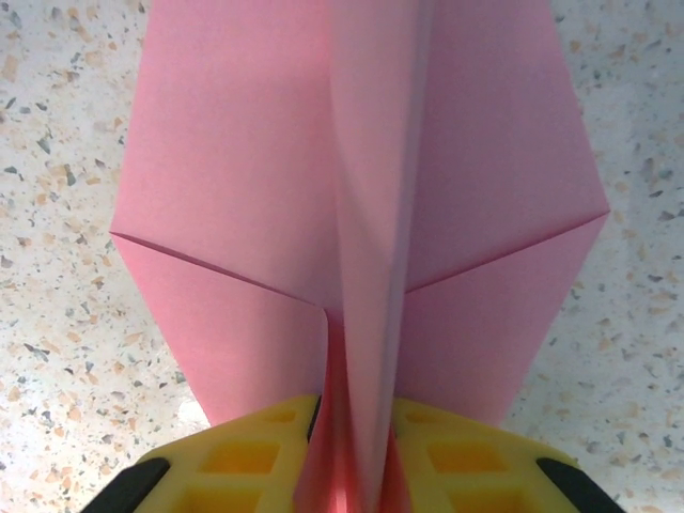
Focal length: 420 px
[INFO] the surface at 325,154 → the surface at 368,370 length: 43 millimeters.
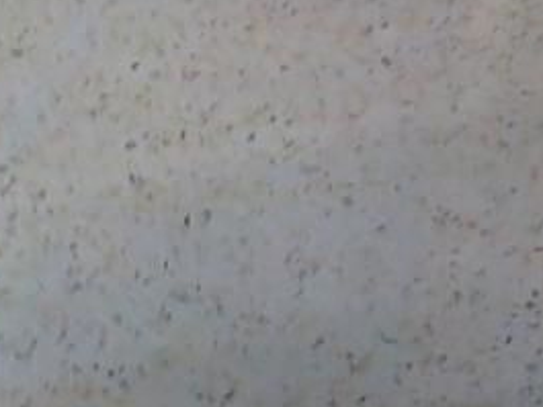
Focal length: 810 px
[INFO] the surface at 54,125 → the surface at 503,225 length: 157 millimeters.
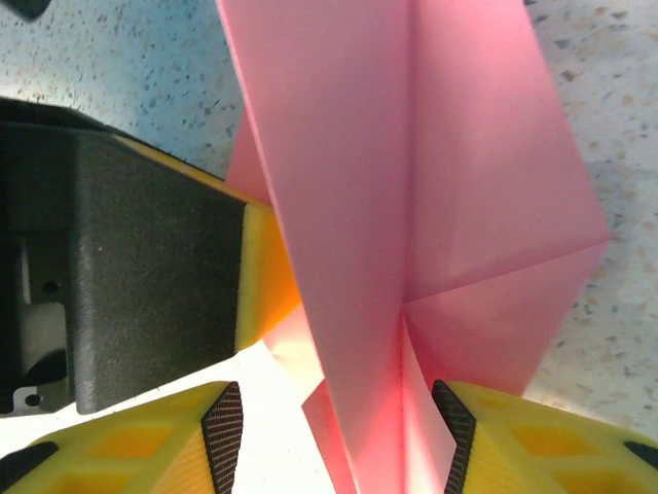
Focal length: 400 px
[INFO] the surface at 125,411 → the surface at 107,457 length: 13 millimeters.
